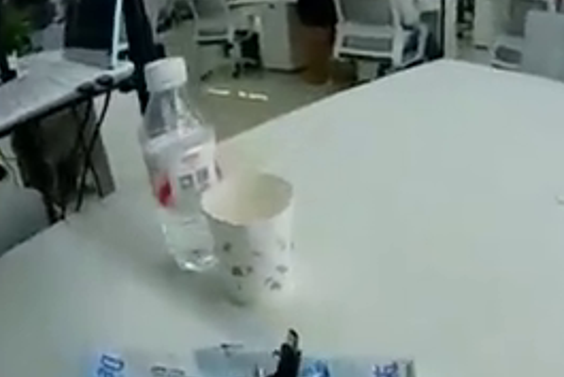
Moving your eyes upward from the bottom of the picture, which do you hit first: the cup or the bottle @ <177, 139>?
the cup
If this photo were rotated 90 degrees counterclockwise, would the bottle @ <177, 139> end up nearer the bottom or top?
bottom
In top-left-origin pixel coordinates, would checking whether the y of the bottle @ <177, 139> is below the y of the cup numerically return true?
yes
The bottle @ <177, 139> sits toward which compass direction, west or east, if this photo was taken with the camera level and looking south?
east
